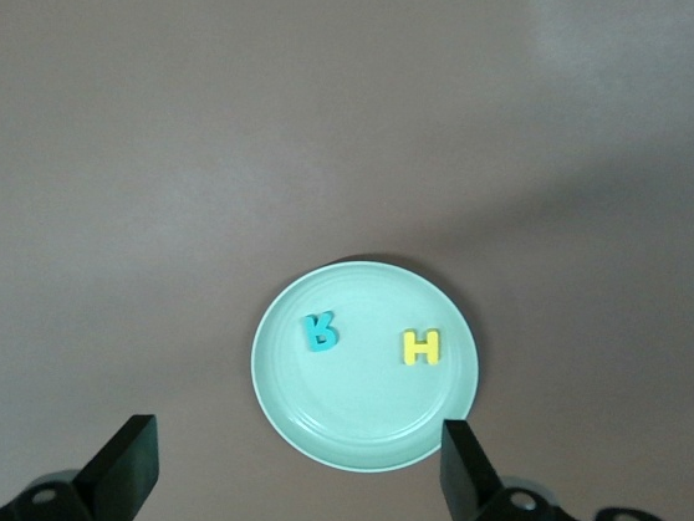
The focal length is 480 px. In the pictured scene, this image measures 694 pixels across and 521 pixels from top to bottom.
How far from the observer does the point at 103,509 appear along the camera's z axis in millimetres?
113

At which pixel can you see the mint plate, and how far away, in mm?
(352, 418), 458 mm

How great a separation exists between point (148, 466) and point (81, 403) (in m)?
0.412

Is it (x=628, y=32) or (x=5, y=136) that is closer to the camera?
(x=628, y=32)

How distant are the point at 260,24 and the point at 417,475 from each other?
43.9 centimetres

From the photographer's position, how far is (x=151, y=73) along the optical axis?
0.416m

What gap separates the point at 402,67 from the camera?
0.402 m

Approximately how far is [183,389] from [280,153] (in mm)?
251

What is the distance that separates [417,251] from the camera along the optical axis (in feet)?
1.411

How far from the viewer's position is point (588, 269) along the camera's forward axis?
423 millimetres

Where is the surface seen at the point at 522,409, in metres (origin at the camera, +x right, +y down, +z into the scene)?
(0.163, 0.139, 0.451)

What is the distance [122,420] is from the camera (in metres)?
0.485

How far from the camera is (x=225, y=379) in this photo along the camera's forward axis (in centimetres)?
46.7

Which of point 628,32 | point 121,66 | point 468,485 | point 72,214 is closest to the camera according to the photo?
point 468,485

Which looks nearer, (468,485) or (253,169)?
(468,485)

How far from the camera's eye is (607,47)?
38.9 centimetres

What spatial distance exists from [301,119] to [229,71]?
0.075m

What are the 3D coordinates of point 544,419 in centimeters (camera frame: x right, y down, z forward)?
(18.3, 14.8, 45.1)
